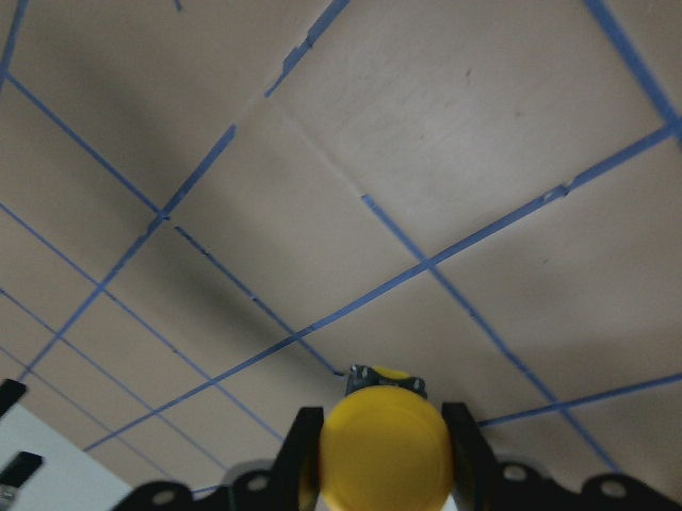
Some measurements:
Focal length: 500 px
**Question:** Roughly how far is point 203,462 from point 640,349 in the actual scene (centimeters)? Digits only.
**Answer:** 91.4

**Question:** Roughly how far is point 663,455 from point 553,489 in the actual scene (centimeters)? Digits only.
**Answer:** 61.6

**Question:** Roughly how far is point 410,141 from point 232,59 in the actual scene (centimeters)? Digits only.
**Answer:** 18.2

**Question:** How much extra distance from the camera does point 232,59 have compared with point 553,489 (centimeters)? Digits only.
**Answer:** 35.2

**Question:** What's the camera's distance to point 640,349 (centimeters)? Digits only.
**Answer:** 50.7

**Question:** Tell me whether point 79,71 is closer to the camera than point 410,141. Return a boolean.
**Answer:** False

